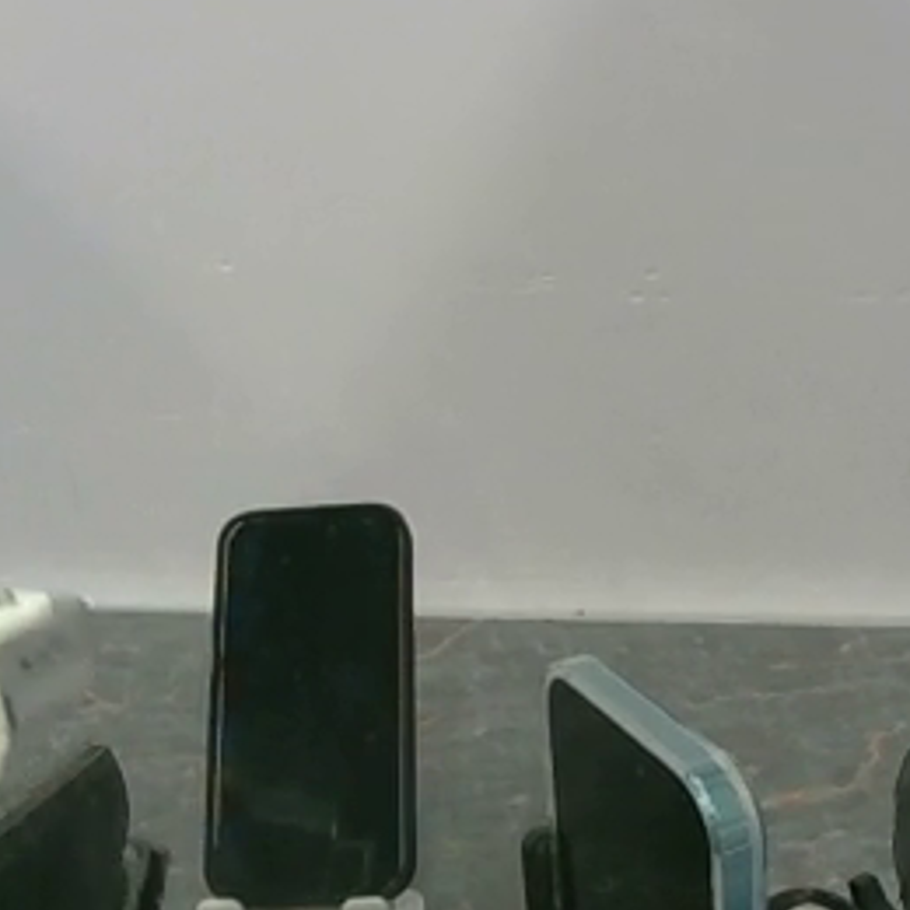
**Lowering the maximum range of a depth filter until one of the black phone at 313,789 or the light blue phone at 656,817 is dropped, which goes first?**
The black phone

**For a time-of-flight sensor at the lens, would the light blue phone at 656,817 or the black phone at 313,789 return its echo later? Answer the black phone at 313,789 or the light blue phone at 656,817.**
The black phone

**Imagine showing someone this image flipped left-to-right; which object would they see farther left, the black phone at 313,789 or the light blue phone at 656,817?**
The light blue phone

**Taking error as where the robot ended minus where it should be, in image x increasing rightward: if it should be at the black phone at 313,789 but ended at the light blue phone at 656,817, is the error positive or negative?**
Positive

